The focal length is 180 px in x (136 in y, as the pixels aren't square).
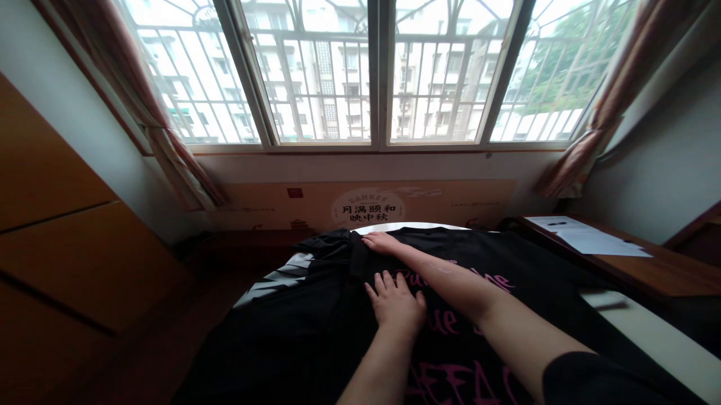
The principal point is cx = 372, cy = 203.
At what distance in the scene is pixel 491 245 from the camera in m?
0.538

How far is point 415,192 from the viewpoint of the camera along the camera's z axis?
138.3 centimetres

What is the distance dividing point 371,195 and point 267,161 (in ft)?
2.593

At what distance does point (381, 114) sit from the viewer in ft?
3.704

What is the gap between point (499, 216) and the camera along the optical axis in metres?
1.557

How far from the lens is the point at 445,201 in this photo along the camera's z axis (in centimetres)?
143.9

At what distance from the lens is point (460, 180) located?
1.370 metres

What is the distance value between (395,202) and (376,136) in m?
0.637

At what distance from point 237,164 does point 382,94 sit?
1.117m

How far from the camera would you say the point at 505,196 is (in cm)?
147.4

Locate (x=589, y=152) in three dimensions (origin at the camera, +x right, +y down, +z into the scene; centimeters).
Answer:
(140.5, -44.2, 116.6)

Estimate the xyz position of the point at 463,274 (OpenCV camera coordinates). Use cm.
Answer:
(16.1, 16.8, 32.1)

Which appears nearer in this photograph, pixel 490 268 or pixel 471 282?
pixel 471 282

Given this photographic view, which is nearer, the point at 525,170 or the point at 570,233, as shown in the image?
the point at 570,233

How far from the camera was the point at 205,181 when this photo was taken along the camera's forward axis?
3.830 ft

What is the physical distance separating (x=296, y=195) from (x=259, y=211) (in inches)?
14.66

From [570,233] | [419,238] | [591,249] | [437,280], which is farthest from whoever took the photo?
[570,233]

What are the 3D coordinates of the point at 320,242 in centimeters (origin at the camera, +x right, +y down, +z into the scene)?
(-14.5, 14.2, 49.1)

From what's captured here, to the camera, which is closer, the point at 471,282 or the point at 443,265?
the point at 471,282

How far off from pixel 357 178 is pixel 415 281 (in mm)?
1013

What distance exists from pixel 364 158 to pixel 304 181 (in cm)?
47.5

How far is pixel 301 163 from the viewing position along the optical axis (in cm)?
125.1

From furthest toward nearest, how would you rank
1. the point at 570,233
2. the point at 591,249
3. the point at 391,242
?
the point at 570,233 > the point at 591,249 > the point at 391,242
